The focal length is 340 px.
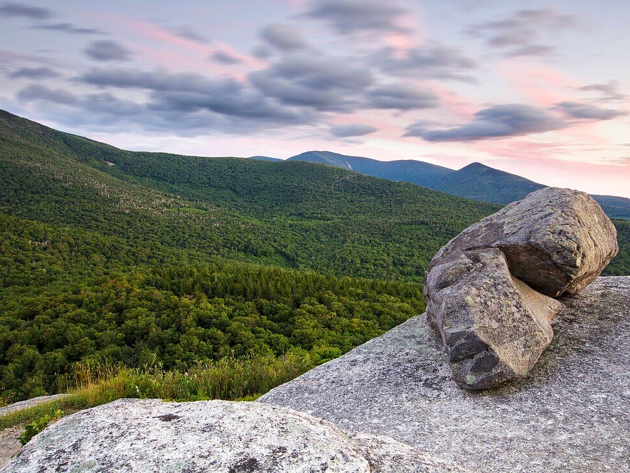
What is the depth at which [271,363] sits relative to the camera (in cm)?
1261

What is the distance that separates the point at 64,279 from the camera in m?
59.5

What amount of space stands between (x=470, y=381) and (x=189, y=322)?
29.2 metres

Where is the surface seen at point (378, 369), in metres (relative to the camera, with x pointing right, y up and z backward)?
(1.82, -3.77, -9.67)

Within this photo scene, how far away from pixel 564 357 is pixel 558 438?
3.29 metres

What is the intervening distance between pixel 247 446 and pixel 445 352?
726cm

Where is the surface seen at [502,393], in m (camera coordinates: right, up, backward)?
(4.32, -3.62, -7.74)

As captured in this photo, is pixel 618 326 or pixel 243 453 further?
pixel 618 326

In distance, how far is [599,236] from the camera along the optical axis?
10999mm

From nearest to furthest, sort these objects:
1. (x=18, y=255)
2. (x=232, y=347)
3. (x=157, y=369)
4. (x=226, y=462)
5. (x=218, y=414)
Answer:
1. (x=226, y=462)
2. (x=218, y=414)
3. (x=157, y=369)
4. (x=232, y=347)
5. (x=18, y=255)

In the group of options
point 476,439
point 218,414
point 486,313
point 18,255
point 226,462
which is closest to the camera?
point 226,462

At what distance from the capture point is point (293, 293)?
44.4m

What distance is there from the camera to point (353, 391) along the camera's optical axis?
28.9 feet

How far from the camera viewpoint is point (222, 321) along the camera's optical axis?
3360 cm

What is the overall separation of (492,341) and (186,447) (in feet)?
23.1

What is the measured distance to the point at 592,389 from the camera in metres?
7.47

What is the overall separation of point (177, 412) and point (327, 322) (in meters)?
30.1

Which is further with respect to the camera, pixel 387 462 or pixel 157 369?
pixel 157 369

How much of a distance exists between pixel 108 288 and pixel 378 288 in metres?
35.1

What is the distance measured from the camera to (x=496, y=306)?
8582mm

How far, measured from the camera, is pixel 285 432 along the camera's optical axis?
14.2ft

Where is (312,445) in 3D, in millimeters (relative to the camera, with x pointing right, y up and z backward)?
(-23, -2480, -4081)

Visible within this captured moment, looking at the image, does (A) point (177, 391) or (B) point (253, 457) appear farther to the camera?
(A) point (177, 391)
